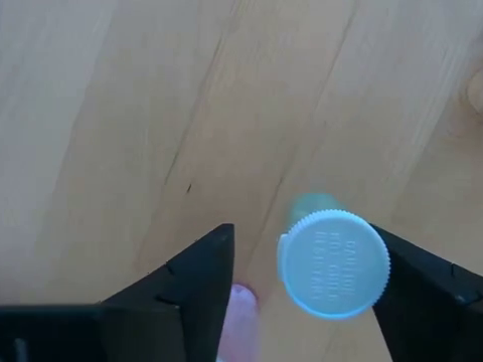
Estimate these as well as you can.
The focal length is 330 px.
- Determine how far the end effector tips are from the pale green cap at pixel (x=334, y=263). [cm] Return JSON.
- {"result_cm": 3.6}
